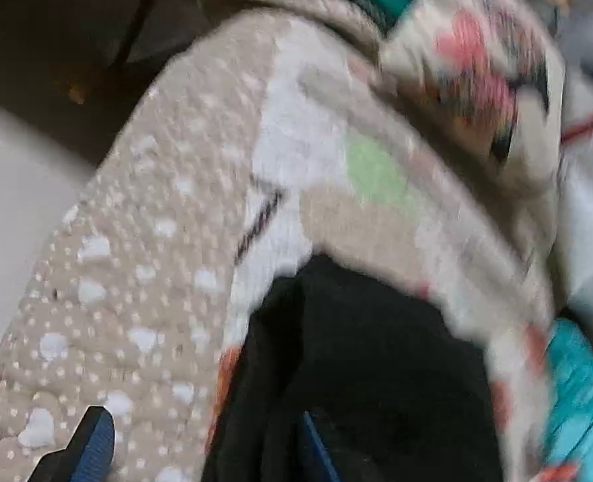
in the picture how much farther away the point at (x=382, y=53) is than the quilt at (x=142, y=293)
227 millimeters
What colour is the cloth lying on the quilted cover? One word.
Black
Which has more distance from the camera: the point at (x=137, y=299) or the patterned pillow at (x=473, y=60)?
the patterned pillow at (x=473, y=60)
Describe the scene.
A dark piece of fabric lies on a patterned quilted cover with a beige border of pale hearts and dots. A floral cushion-like item is at the upper right, with some bright turquoise material at the right edge. The image is blurry, and the tips of the gripper show at the bottom.
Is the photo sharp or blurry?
Blurry
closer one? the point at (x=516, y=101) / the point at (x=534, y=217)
the point at (x=516, y=101)
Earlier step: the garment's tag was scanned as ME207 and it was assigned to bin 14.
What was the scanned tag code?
The scanned tag code was ME207.
